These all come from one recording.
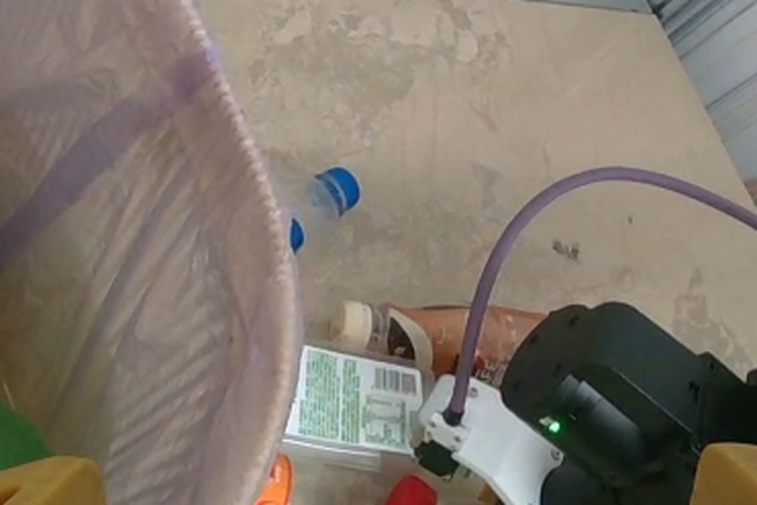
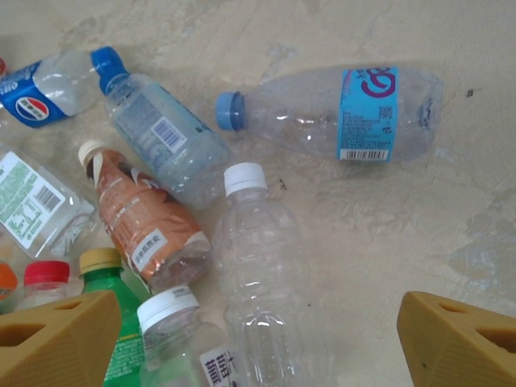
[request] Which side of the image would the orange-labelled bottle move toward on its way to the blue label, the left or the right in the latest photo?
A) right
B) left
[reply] A
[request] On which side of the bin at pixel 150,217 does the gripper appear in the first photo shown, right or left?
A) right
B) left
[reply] A
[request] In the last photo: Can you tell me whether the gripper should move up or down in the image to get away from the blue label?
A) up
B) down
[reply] B
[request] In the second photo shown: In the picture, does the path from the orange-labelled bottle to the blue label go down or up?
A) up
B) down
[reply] A
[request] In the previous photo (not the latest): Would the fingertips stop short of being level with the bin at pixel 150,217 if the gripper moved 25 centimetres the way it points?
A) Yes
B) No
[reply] B
